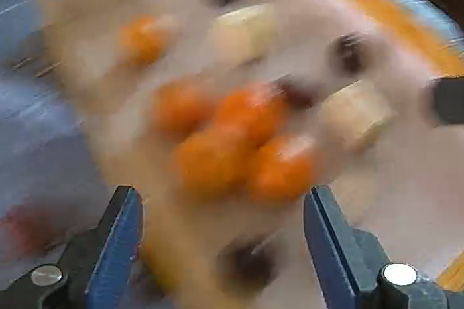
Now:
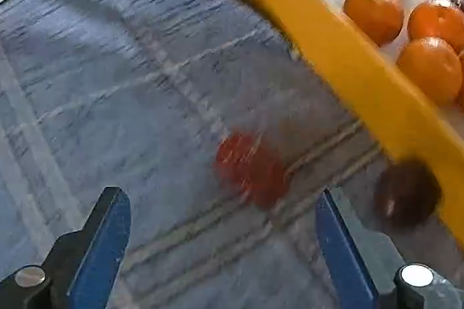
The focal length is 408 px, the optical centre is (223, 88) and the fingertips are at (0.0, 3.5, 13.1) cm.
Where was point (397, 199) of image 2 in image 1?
[141, 283]
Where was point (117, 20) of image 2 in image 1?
out of view
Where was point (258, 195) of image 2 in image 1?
[35, 250]
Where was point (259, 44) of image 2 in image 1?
[70, 138]
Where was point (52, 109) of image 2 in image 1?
out of view
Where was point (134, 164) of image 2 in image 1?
out of view
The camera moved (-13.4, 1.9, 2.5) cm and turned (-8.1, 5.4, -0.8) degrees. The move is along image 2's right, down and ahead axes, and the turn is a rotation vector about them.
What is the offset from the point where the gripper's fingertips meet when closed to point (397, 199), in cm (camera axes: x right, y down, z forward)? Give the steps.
In image 1: (141, 283)
Lens distortion: too large to triangulate
Depth: about 15.1 cm
Right of the camera: about 7.1 cm
Down from the camera: about 4.5 cm
Offset = (right, down, depth) - fingertips = (7.1, 4.5, 15.1) - (0.0, 3.5, 13.1) = (7.1, 1.0, 2.0) cm
Between the fingers? no
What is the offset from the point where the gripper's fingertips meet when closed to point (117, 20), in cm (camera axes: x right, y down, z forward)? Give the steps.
In image 1: out of view, so can't triangulate
Depth: about 19.4 cm
Right of the camera: about -5.2 cm
Down from the camera: about -3.4 cm
Offset = (right, down, depth) - fingertips = (-5.2, -3.4, 19.4) - (0.0, 3.5, 13.1) = (-5.2, -6.9, 6.3) cm
Between the fingers? no
